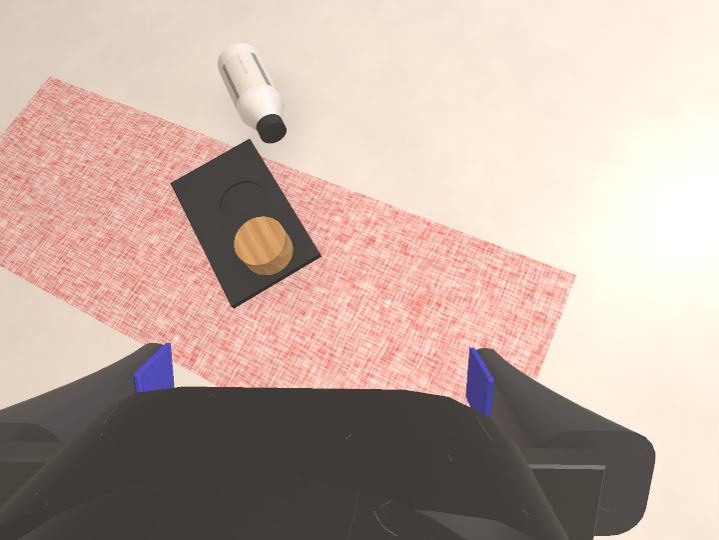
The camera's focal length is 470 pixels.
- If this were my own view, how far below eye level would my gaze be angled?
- approx. 68°
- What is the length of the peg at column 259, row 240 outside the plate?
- approx. 1.1 inches
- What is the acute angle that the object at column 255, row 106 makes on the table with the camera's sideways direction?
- approx. 65°
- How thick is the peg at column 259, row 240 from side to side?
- approx. 2.0 inches
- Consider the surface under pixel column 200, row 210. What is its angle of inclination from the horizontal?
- approx. 0°
